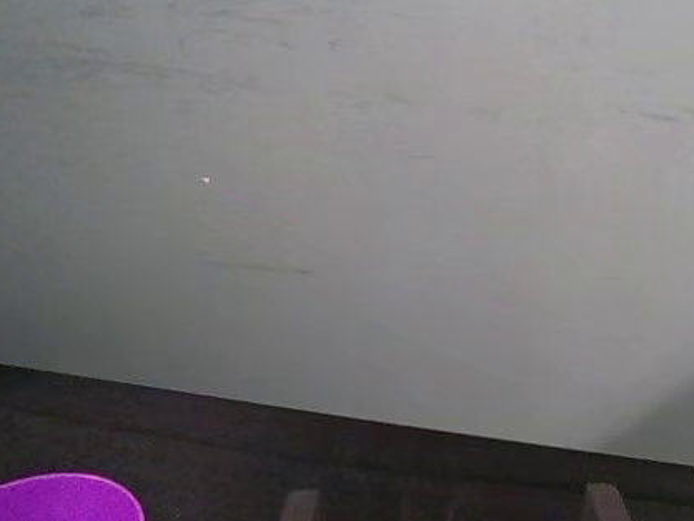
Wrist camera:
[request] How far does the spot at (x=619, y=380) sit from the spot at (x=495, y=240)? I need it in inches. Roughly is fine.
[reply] Straight line: 8 in.
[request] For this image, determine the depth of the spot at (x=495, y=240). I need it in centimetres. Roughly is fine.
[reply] Roughly 65 cm.
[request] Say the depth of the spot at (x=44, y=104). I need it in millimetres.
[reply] Its depth is about 715 mm.
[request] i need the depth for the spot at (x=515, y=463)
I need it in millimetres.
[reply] 327 mm from the camera.
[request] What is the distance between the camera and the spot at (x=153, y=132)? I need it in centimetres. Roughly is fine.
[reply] I'd estimate 70 cm.
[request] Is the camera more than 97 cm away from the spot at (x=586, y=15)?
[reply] No
